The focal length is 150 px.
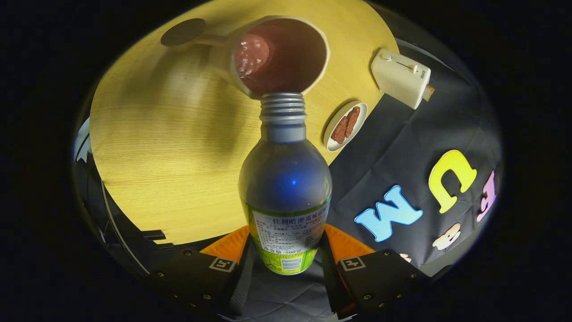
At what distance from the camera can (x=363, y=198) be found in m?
0.682

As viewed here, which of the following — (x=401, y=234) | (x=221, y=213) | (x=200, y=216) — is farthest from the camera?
(x=401, y=234)

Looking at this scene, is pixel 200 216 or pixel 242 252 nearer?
pixel 242 252

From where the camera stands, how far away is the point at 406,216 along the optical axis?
1.782ft

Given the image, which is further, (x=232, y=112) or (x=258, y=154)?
(x=232, y=112)

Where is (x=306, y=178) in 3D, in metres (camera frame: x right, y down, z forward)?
(0.010, 0.007, 0.080)

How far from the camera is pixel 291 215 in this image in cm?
8.1

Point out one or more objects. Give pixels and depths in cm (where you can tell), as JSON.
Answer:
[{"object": "uncapped plastic bottle", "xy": [285, 188], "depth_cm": 7.7}, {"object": "small white plate", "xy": [345, 126], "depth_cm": 43.3}, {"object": "round dark coaster", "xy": [183, 32]}, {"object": "cream toaster", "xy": [400, 77]}, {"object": "round wooden table", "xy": [156, 147]}, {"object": "cream mug", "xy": [279, 53]}]

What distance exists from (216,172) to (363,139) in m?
0.660

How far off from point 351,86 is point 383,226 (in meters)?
0.782

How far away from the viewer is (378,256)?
0.218ft

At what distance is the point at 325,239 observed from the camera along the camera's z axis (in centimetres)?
11.1

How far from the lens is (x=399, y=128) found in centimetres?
53.6

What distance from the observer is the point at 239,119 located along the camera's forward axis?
22.8cm

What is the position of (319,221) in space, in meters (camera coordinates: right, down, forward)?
(0.022, 0.044, 0.095)

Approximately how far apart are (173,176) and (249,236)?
0.218 m

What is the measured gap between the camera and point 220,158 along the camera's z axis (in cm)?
26.7
